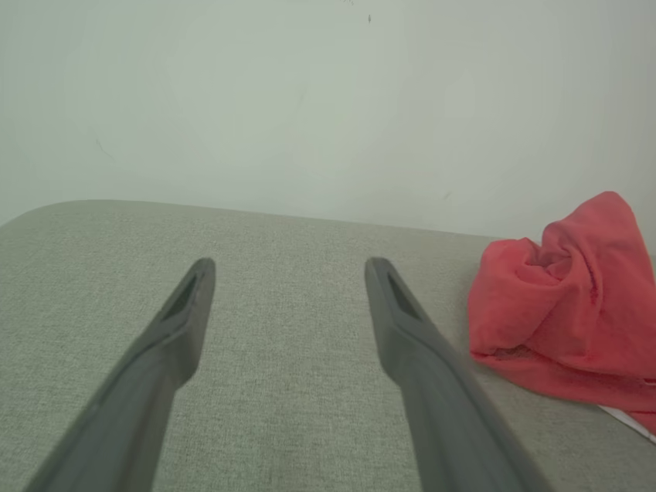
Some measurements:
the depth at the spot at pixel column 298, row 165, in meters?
0.621 m
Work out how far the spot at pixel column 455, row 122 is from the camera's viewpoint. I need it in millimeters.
614 mm
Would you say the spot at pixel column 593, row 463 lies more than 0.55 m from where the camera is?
no
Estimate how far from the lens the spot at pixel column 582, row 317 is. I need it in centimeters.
24.0 cm
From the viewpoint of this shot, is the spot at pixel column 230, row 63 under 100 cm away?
yes
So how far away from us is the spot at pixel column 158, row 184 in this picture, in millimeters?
612 mm
